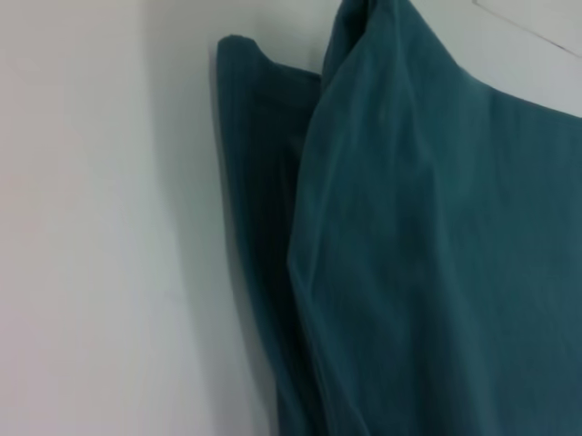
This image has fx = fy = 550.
Input: Okay, how far behind point [210, 410] does point [556, 189] sit in centimetres?
Output: 17.8
Input: Okay, how far behind point [42, 145] does point [135, 68] sit in centimetres?
Output: 3.2
Input: Okay, how far behind point [127, 351] does point [459, 217] sit in centimetres?
Output: 11.1
Input: Depth to point [42, 219], please. I need it in centimetres.
Output: 17.9
